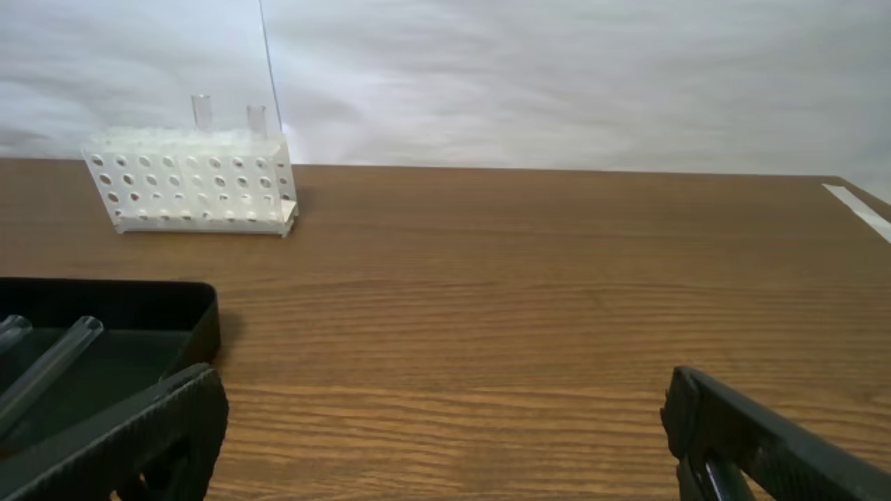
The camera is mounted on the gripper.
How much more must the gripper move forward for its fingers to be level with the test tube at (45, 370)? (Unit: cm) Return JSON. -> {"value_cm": 12.3}
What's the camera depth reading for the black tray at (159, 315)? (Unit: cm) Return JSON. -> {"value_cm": 33.3}
